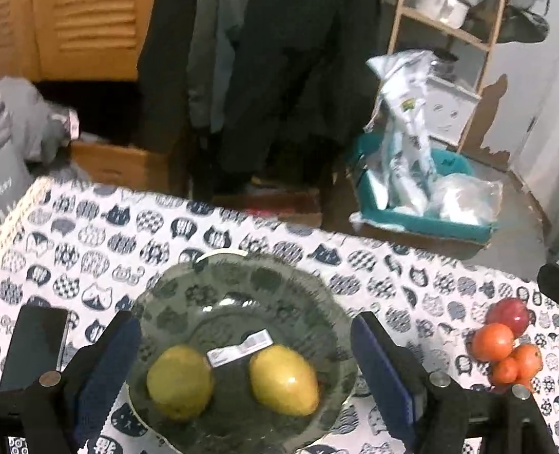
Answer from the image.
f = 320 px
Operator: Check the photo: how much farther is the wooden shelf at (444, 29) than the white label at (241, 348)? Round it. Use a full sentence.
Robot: The additional distance from the camera to the wooden shelf at (444, 29), beyond the white label at (241, 348), is 26 cm.
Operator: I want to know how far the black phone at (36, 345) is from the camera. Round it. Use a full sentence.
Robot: Seen from the camera, the black phone at (36, 345) lies at a depth of 27 cm.
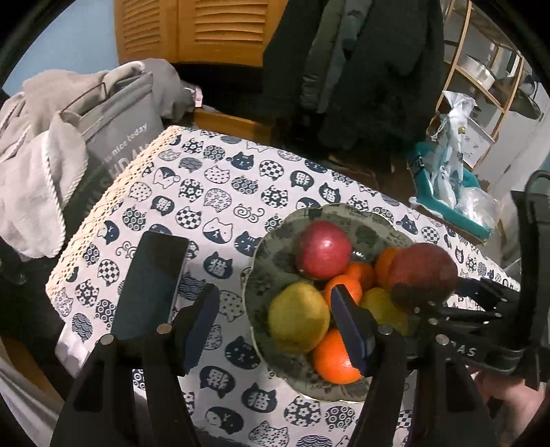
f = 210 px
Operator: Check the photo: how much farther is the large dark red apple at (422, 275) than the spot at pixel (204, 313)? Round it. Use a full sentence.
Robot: The additional distance from the camera to the large dark red apple at (422, 275), beyond the spot at pixel (204, 313), is 5 cm.
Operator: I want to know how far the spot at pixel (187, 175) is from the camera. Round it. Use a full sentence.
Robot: Seen from the camera, the spot at pixel (187, 175) lies at a depth of 31 cm.
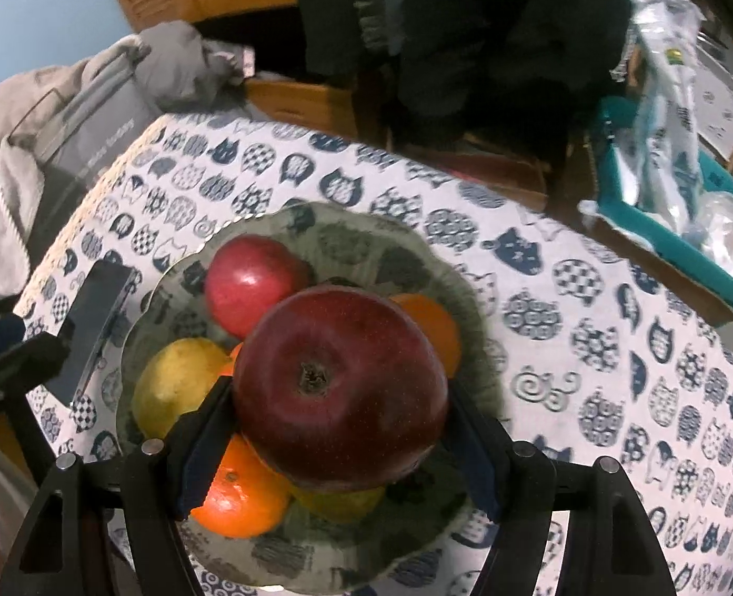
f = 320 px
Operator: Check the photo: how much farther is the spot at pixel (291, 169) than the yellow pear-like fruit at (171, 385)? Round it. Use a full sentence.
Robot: The additional distance from the camera to the spot at pixel (291, 169), beyond the yellow pear-like fruit at (171, 385), is 12 cm.
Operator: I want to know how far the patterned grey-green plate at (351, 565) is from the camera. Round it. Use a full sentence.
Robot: Seen from the camera, the patterned grey-green plate at (351, 565) lies at a depth of 15 cm.
